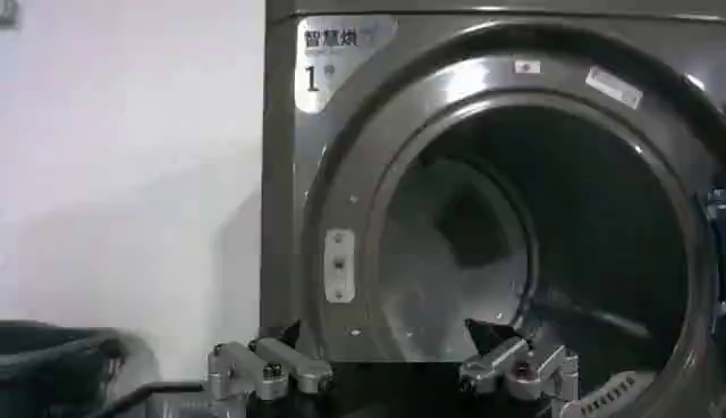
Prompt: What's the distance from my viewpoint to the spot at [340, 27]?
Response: That's 17.0 cm.

